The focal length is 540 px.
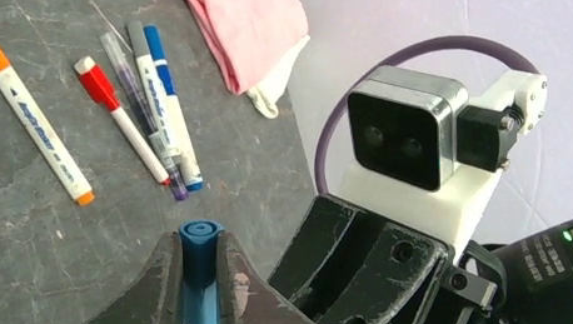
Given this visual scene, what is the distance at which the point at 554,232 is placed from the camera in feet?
0.886

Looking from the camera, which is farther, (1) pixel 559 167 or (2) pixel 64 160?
(1) pixel 559 167

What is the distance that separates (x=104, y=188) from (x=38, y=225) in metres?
0.067

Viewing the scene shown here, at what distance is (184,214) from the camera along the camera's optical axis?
427 millimetres

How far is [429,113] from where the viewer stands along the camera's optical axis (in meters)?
0.209

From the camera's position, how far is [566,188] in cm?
66.8

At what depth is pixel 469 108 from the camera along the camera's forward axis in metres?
0.218

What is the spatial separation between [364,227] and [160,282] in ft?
0.423

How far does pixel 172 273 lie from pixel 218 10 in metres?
0.485

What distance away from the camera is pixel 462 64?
2.370ft

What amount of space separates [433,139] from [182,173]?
10.23 inches

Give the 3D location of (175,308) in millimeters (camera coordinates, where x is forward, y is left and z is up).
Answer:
(90, 19, -25)

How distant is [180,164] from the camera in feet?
1.416

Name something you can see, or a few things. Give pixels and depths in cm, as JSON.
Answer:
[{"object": "orange pen", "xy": [28, 110], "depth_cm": 29.5}, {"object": "blue cap", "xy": [200, 244], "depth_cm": 12.7}]

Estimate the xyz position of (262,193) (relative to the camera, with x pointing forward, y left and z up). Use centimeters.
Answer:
(57.7, 2.8, -3.3)

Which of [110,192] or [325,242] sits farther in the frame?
[110,192]

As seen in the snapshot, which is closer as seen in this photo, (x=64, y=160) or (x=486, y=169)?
(x=486, y=169)

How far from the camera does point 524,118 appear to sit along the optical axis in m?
0.224
